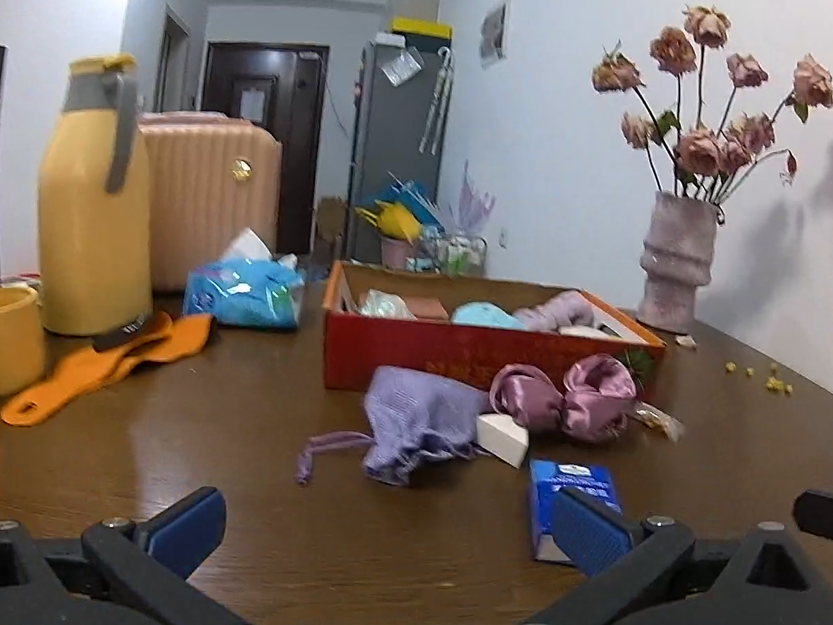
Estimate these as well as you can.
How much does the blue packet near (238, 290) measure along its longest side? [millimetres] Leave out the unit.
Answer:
135
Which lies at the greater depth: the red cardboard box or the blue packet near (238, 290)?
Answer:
blue packet
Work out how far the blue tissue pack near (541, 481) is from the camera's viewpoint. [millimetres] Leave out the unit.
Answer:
300
